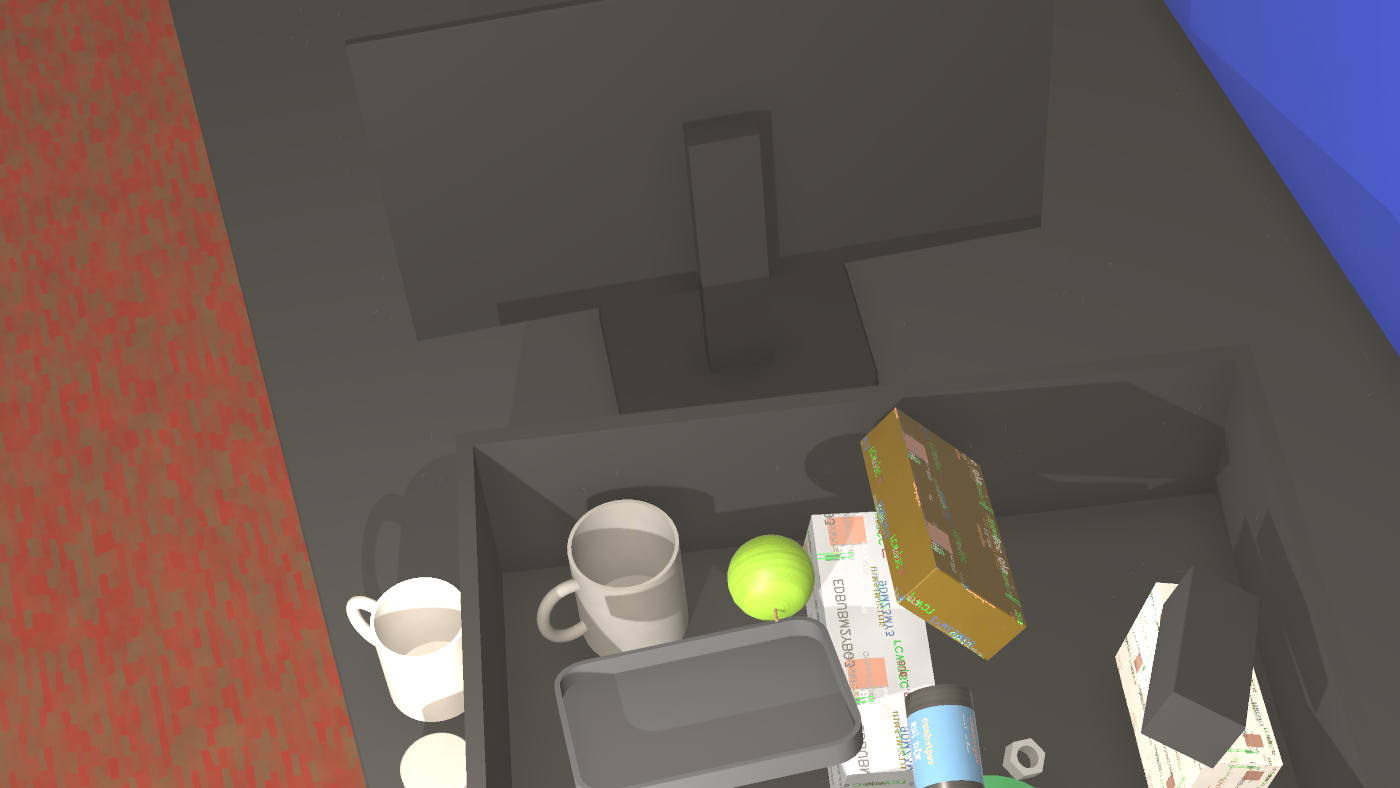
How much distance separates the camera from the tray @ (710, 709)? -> 167 cm
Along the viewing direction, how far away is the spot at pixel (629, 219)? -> 191 cm
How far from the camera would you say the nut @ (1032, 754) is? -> 175 cm
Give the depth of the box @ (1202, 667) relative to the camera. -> 162 cm
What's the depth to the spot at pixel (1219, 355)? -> 180 cm
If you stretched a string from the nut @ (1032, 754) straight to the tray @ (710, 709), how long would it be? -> 25 cm
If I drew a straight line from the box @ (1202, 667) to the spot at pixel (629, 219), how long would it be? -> 59 cm
